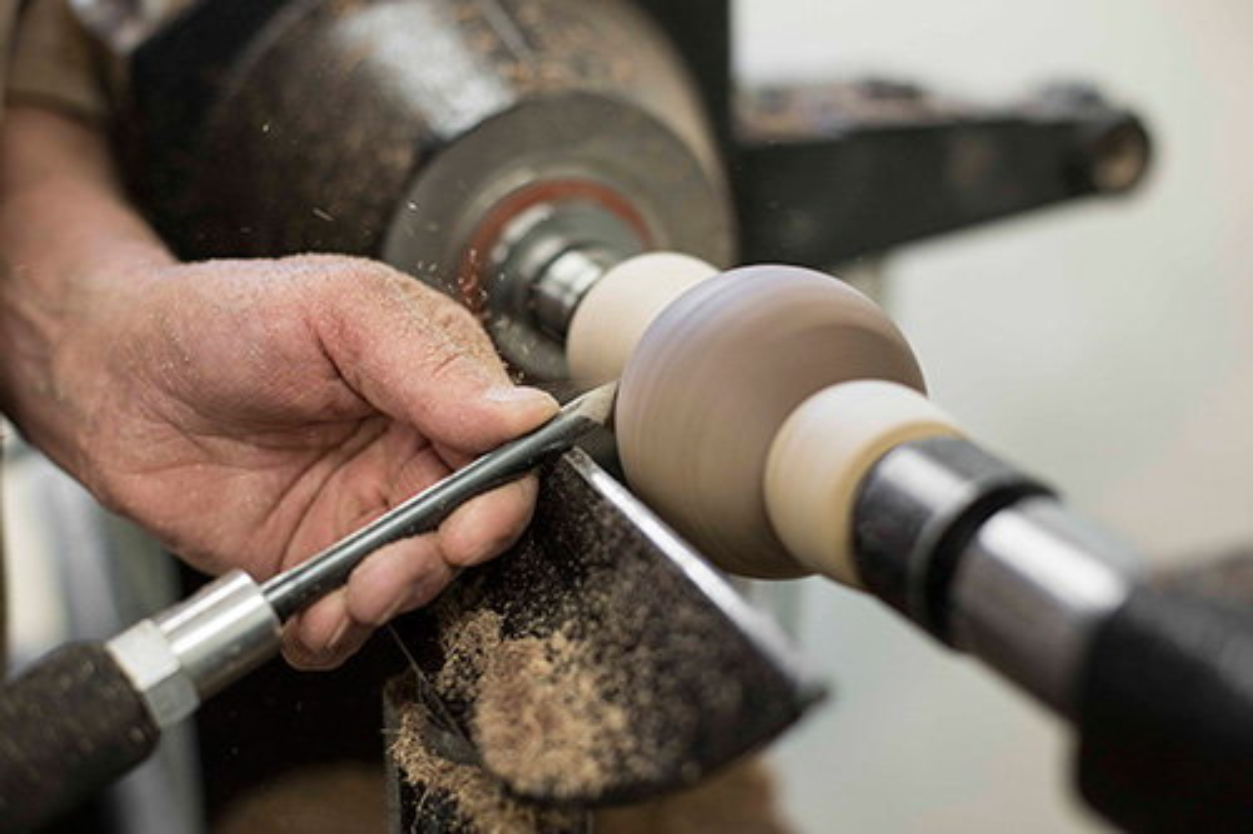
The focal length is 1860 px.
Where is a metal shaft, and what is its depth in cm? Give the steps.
Position in the image: (437, 502)
Edges: (269, 602), (615, 394)
Size in pixels = sqrt((615 - 269)^2 + (602 - 394)^2) = 404 px
Real size: about 12.5 cm
Distance = focal length * real size / size in pixels = 1860 * 12.5 / 404 = 57.5 cm
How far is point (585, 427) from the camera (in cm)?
59.7
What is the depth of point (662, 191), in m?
0.751
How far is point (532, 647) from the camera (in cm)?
55.0
